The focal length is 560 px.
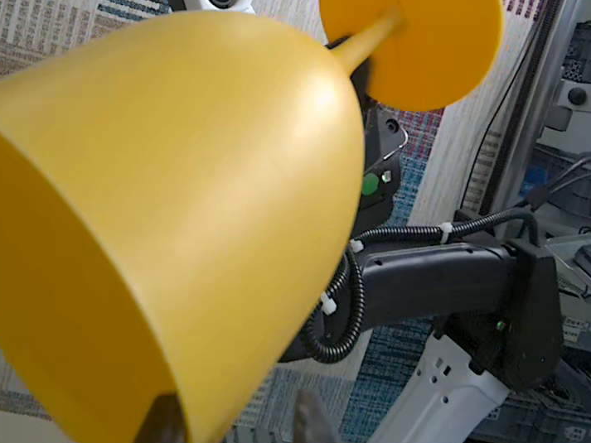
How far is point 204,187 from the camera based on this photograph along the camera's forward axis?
0.10 m

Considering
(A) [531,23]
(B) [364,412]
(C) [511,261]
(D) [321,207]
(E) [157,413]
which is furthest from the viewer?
(B) [364,412]

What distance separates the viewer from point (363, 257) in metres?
0.42

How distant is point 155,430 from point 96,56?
67 mm

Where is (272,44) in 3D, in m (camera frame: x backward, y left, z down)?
(-0.127, 0.006, -0.039)

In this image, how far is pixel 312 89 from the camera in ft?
0.41

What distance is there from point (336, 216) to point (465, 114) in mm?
736

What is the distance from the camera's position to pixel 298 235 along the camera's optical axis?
11.3 cm

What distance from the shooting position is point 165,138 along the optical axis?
9.5 cm

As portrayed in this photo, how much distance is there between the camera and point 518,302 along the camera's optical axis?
49.6 centimetres

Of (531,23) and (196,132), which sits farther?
(531,23)

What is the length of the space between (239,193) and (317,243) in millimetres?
24

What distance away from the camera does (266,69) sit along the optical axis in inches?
4.67

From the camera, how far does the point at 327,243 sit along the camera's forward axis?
0.406ft

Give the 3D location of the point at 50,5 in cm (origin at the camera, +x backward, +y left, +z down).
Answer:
(-62.5, 30.3, -24.7)

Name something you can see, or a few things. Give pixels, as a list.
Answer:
- yellow goblet (161, 205)

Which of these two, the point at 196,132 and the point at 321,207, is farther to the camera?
the point at 321,207

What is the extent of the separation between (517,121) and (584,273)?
202 millimetres
